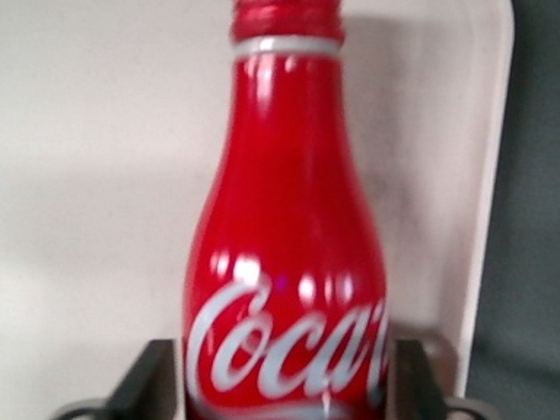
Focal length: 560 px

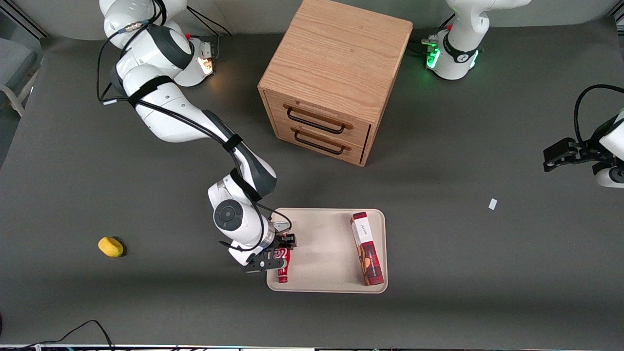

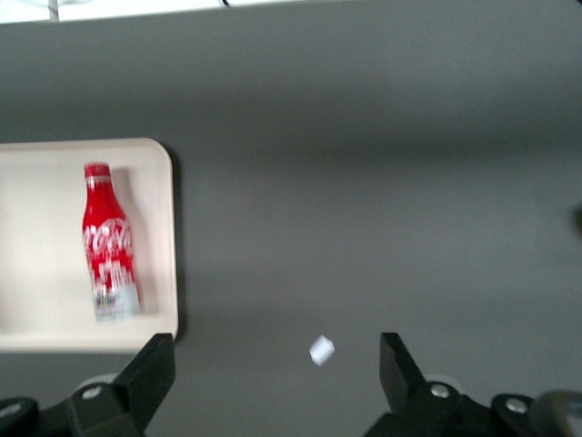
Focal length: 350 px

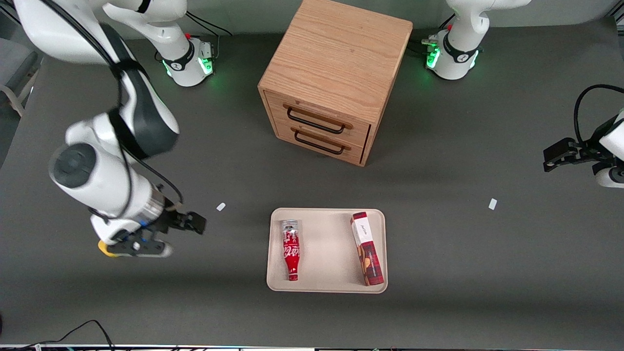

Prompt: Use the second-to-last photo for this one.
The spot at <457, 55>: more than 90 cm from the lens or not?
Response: no

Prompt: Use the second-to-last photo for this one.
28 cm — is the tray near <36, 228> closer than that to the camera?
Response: no

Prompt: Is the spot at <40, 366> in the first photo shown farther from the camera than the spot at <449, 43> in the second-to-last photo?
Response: no

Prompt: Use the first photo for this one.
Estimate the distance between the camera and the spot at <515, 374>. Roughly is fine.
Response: around 17 cm

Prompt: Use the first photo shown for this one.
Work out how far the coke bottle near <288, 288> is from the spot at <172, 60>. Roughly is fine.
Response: around 10 cm

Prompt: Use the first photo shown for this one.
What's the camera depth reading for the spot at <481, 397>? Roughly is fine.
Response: around 17 cm

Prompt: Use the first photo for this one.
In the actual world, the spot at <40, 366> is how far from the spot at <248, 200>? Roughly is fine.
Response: around 12 cm

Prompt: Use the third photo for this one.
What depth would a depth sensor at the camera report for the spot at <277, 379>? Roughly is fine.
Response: around 45 cm

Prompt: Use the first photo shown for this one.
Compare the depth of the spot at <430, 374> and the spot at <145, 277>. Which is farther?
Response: the spot at <145, 277>

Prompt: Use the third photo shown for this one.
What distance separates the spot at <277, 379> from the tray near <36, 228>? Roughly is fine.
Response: around 38 cm

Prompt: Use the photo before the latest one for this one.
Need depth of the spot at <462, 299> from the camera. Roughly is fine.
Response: around 43 cm

